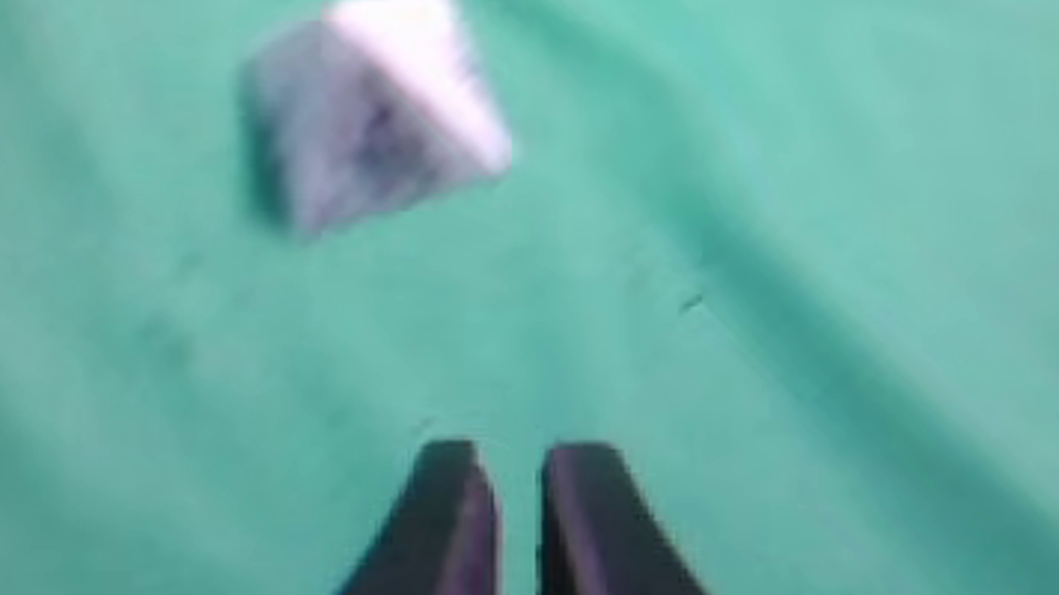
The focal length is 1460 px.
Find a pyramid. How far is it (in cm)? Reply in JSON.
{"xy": [376, 111], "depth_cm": 36.4}
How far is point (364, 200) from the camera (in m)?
0.380
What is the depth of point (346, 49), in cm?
35.9
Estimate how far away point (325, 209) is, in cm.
38.2
